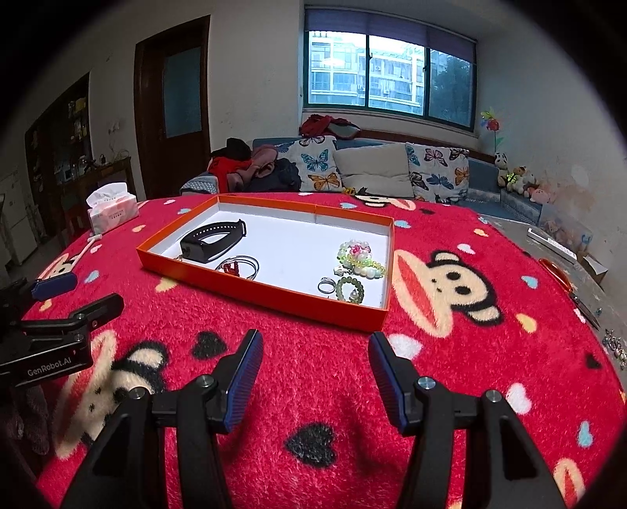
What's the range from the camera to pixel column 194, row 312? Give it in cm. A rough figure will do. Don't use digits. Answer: twenty-one centimetres
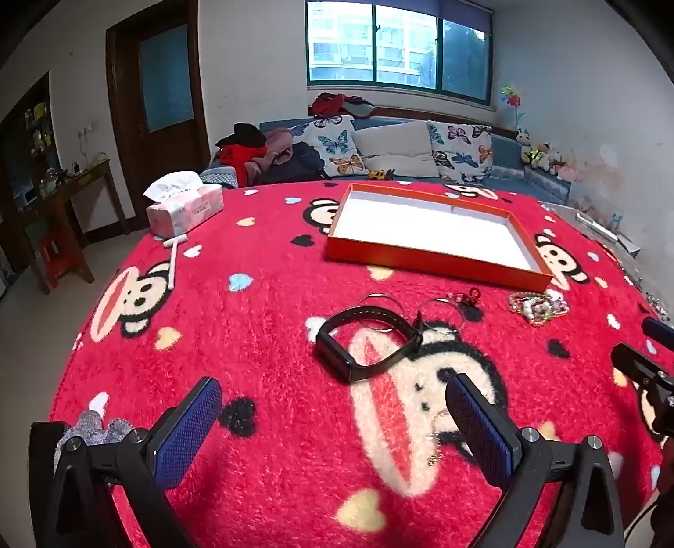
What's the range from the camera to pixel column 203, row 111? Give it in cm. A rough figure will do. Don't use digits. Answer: one hundred sixty-one centimetres
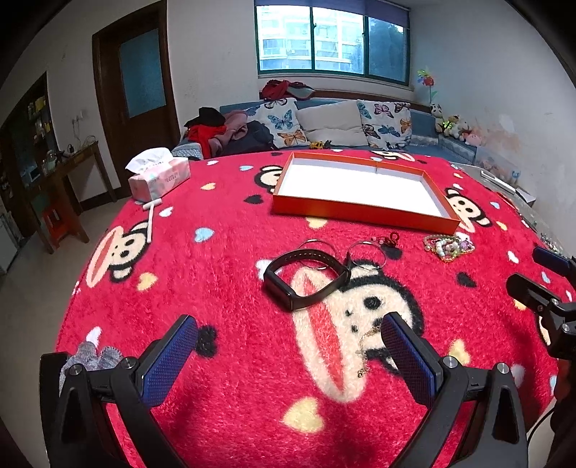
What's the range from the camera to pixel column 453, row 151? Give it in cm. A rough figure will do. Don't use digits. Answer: one hundred sixty-two centimetres
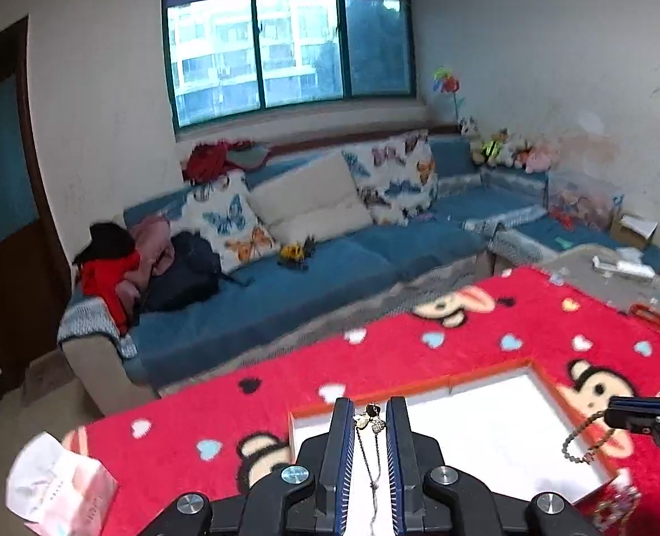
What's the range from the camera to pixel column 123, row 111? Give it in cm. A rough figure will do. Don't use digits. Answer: one hundred forty-five centimetres
